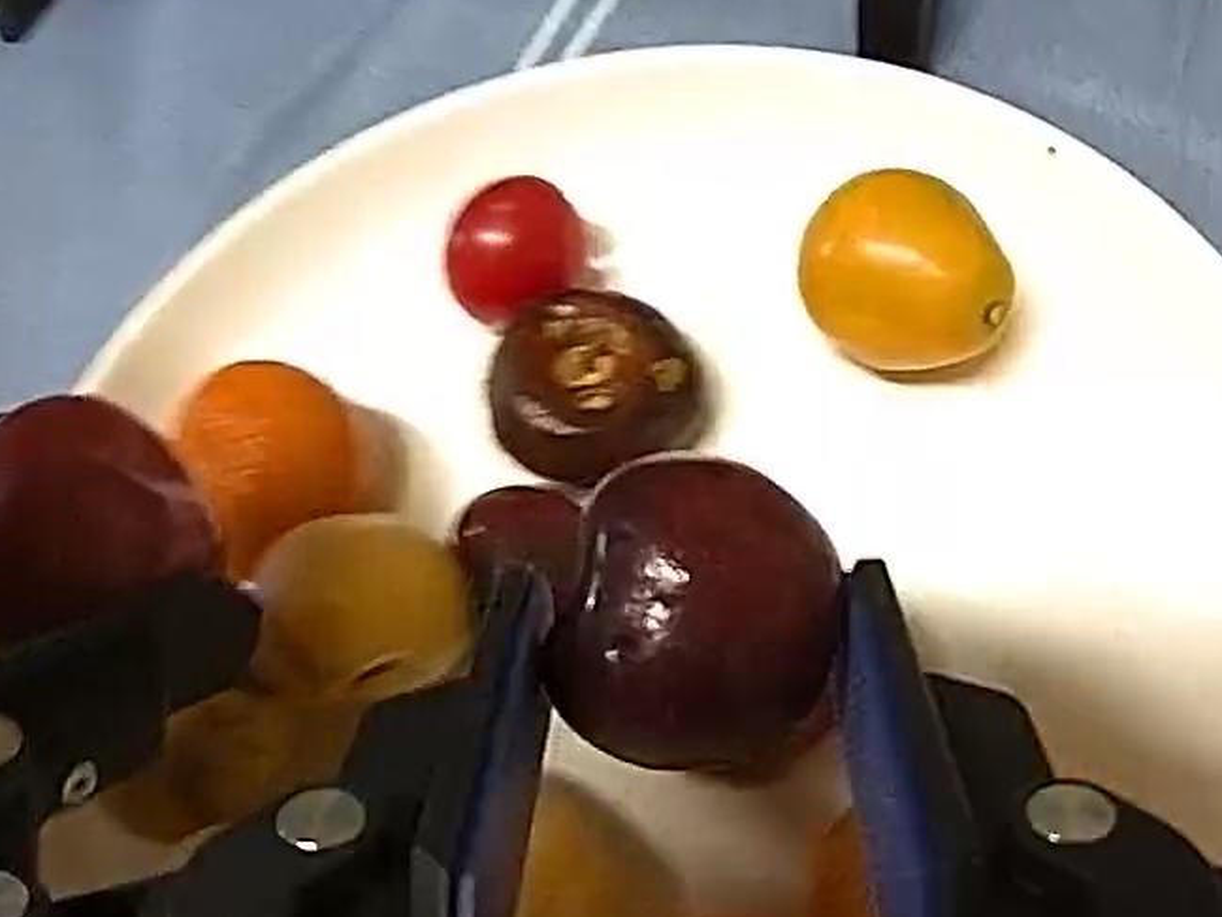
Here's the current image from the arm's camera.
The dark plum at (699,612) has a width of 1 inch.
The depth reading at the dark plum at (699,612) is 4 inches.
